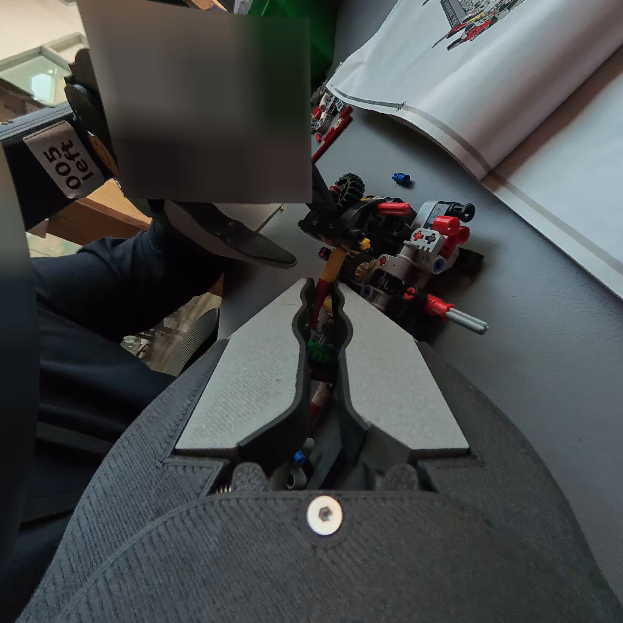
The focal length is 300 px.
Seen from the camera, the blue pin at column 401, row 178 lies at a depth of 18.4 cm.
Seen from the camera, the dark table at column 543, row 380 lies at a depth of 9.4 cm.
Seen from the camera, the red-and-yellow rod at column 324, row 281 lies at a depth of 13.5 cm.
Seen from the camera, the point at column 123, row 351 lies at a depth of 37.8 cm.
